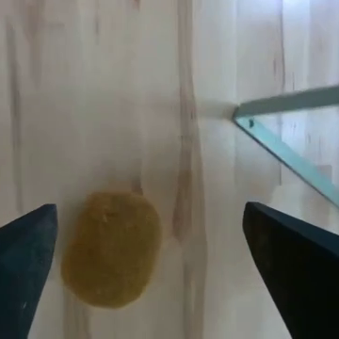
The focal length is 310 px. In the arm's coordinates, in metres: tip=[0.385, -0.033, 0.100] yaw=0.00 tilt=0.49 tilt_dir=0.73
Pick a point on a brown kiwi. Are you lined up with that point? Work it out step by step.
Brown kiwi: pixel (110, 250)
Where the gripper would land: (87, 187)
Error right in the image: about 0.005 m
Error up in the image: about -0.032 m
Image right, in the arm's axes = (cos(yaw), sin(yaw)) = (cos(0.00), sin(0.00)) = (1.000, 0.000)
Image up, in the arm's axes = (-sin(yaw), cos(yaw)) = (0.000, 1.000)
Move = error right * image right + error up * image up = 0.005 * (1.000, 0.000) + (-0.032) * (0.000, 1.000) = (0.005, -0.032) m
New position = tip + move = (0.385, -0.033) + (0.005, -0.032) = (0.390, -0.065) m
Length of the move = sqrt(0.005^2 + (-0.032)^2) = 0.032 m
Lined up (within 0.02 m)? 0.032 >= 0.02, so no
